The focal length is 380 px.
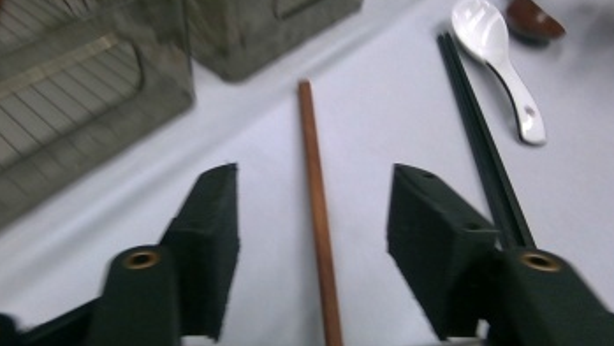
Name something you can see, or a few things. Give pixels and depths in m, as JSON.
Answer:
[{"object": "chopstick", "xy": [314, 160], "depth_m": 0.200}]

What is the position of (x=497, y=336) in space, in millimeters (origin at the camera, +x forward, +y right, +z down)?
(69, 33, 29)

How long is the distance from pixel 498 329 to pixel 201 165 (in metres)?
0.158

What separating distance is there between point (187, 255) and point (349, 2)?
270 millimetres

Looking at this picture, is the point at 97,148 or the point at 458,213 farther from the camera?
the point at 97,148

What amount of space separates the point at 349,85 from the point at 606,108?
6.89 inches

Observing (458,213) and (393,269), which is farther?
(393,269)

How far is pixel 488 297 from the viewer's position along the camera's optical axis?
7.3 cm

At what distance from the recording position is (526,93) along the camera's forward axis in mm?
248

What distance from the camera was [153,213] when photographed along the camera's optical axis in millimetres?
174

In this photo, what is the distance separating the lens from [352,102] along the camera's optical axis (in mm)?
242

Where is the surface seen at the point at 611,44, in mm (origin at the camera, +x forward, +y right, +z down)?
(324, 246, -104)

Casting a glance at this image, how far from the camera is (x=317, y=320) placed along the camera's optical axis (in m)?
0.155

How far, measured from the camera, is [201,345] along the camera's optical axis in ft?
0.468

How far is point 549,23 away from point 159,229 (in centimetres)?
32.0

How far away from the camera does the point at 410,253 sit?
88mm

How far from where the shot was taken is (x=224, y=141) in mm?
208

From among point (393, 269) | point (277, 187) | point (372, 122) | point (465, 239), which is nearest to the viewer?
point (465, 239)
